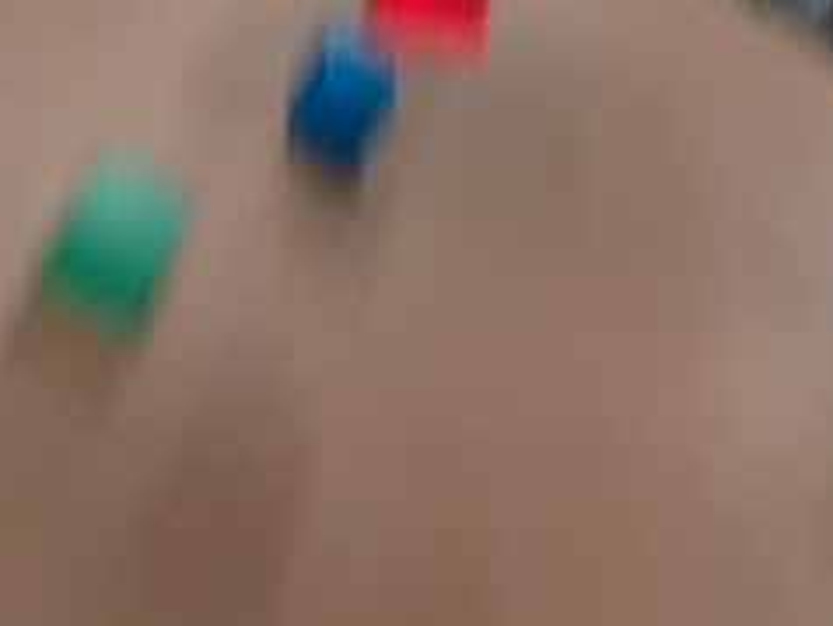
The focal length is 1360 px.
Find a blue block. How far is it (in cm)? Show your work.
Position in the image: (344, 103)
Edges: (305, 81), (386, 122)
Size in pixels = √((386 - 305)² + (122 - 81)²) = 91 px
Actual size ≈ 5.4 cm
Distance from the camera = focal length × actual size / size in pixels = 1360 × 5.4 / 91 = 80.7 cm
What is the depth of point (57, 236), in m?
0.64
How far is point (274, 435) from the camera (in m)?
0.62
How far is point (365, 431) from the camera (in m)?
0.66
